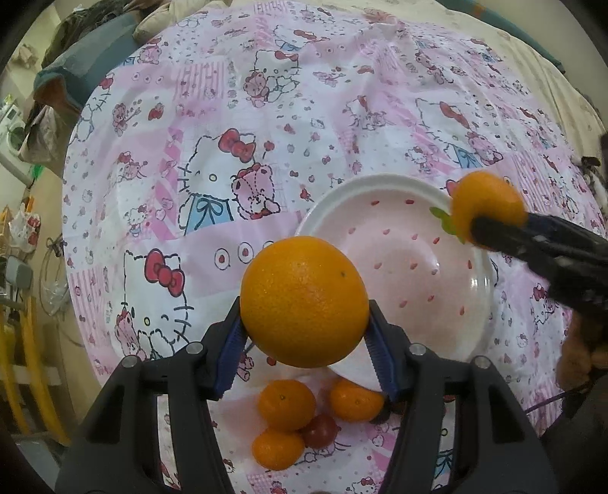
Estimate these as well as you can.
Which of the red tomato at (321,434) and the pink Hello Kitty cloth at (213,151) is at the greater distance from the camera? the pink Hello Kitty cloth
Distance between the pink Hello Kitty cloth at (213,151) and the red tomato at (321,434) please roughly 297 millimeters
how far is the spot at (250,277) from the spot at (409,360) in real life roughly 70 millimeters
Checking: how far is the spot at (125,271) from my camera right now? roughly 174 millimeters
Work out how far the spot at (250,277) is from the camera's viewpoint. roughly 95 millimeters
